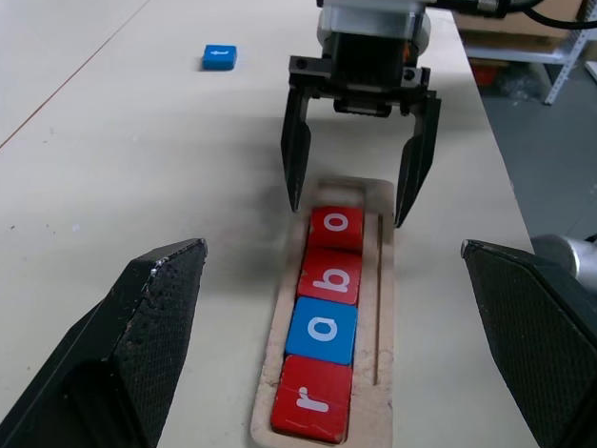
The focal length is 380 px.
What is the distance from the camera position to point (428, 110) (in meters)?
0.199

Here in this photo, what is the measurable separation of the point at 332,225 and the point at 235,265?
0.062 metres

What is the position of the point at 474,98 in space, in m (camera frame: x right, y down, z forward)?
(0.162, -0.115, 0.343)

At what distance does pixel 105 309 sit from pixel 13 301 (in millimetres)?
186

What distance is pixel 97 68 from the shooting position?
374mm

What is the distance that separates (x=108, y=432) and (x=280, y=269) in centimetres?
15.7

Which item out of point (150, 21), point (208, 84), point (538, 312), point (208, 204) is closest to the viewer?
point (538, 312)

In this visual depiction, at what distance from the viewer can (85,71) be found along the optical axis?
1.218 feet

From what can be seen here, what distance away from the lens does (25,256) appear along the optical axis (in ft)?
0.728

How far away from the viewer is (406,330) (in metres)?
0.192

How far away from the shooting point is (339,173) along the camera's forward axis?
0.269 meters

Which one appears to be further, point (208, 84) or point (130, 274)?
point (208, 84)

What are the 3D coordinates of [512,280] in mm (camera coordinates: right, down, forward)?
(46, 12, 79)

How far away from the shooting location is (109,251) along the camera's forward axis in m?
0.224

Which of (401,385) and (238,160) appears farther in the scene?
(238,160)

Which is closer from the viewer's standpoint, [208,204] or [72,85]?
[208,204]

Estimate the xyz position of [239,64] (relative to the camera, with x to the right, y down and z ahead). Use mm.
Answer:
(-59, -160, 377)

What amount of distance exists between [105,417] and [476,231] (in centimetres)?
23.0

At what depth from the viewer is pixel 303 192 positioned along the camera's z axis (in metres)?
0.256

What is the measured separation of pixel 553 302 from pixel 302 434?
124mm

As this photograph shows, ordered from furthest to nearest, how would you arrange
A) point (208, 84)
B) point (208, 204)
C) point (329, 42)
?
point (208, 84) → point (208, 204) → point (329, 42)

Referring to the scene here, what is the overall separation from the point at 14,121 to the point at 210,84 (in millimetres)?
167

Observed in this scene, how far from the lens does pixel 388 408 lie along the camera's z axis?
0.165m
